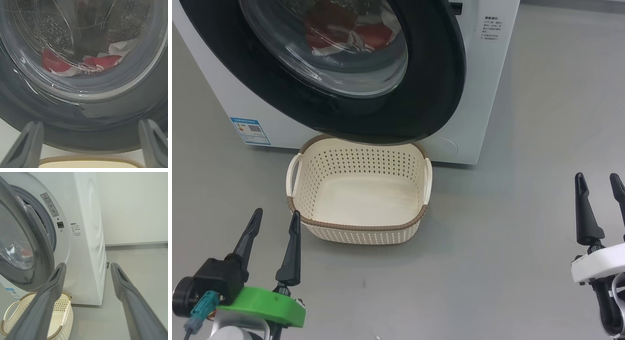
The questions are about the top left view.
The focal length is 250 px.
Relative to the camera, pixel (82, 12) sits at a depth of 46.9cm.
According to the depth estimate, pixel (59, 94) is 46.8cm from the camera.
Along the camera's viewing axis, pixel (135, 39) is 47.1cm out.
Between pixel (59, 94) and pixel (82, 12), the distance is 15.9cm.
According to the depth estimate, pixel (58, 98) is 46.6cm from the camera.
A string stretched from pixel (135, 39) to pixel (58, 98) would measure 18.4cm.
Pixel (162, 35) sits 43.2cm from the camera.
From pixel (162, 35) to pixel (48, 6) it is 21.1cm.
